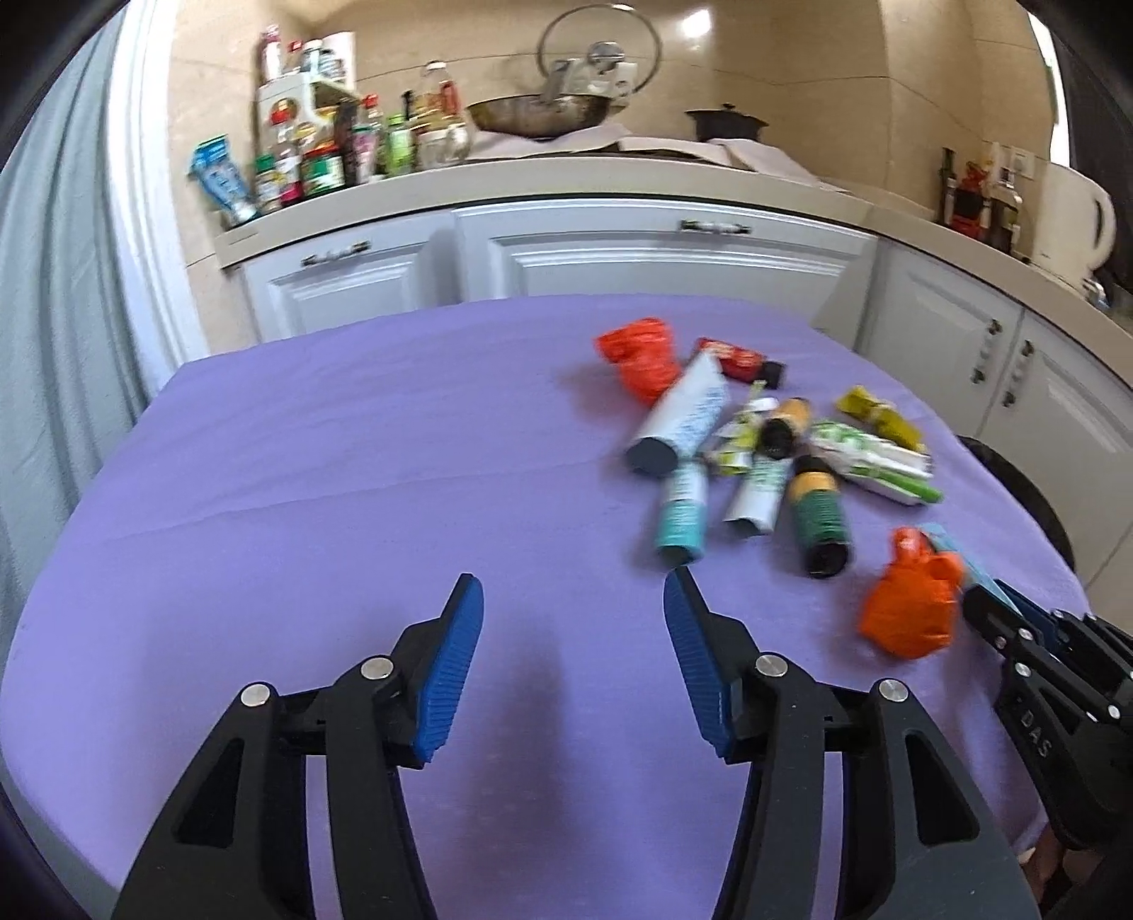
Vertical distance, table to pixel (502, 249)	0.030 meters.
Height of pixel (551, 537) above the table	0.000 meters.
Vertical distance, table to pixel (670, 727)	0.000 meters.
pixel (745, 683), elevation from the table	0.066 meters.
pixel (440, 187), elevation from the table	0.138 meters.
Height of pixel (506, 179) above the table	0.139 meters.
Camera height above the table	0.146 meters.
